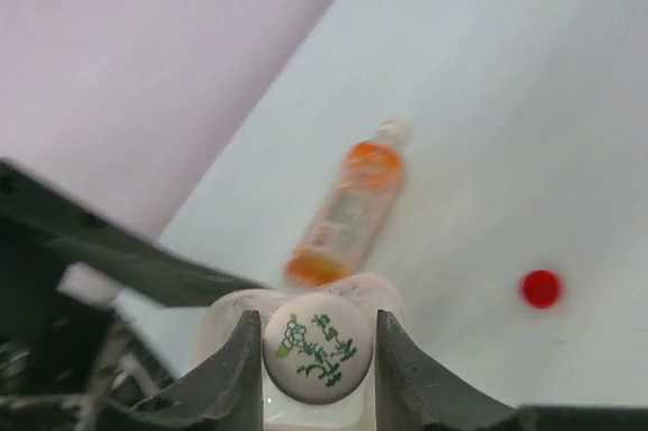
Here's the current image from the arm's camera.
Measure the width of the orange bottle from the image. Use centimeters. Round it.
=> 7 cm
Please report the distance between the lens and the white cap seen at (317, 337). Use centimeters. Round it.
=> 12 cm
